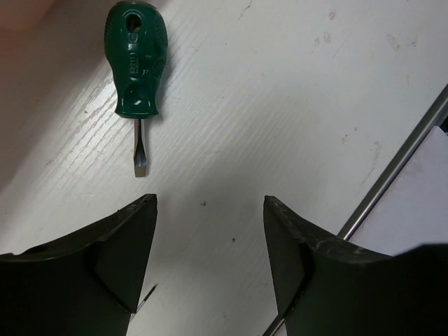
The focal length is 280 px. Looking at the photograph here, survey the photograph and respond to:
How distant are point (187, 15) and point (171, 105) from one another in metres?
0.057

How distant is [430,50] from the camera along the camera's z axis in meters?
0.204

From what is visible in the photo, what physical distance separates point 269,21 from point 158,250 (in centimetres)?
17.0

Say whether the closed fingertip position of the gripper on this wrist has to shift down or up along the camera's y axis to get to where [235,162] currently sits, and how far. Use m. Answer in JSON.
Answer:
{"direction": "up", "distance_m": 0.022}

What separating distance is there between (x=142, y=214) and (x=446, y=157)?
0.773 ft

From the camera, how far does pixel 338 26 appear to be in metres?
0.189

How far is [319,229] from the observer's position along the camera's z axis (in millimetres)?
96

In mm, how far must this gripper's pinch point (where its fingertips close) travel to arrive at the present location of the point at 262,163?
60

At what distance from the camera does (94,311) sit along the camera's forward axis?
0.078 meters

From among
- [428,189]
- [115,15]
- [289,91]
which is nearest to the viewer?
[115,15]

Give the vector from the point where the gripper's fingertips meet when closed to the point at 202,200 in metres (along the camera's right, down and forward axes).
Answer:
(-0.006, 0.004, 0.039)

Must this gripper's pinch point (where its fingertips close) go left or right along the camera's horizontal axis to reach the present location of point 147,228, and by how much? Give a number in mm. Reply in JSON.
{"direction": "left", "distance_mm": 29}

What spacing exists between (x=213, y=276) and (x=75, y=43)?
17.6 centimetres

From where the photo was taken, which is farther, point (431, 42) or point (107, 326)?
point (431, 42)

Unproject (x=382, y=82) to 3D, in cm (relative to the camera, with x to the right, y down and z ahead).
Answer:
(12.2, -6.5, 20.1)

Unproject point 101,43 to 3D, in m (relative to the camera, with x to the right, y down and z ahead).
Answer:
(-0.071, -0.077, 0.165)

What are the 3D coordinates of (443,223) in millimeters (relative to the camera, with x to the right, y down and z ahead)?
(187, 44, 225)

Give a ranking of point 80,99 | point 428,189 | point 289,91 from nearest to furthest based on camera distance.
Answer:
point 80,99 → point 289,91 → point 428,189

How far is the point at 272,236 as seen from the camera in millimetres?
125

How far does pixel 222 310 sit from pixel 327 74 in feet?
0.613

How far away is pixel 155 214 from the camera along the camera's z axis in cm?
15.2

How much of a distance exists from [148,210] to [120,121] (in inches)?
2.69

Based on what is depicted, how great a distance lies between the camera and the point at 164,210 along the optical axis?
18.5 cm

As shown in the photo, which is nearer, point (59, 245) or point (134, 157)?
point (59, 245)

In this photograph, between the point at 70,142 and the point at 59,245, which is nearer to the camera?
the point at 59,245

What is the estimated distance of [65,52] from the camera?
162mm

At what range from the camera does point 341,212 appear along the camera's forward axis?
0.209m
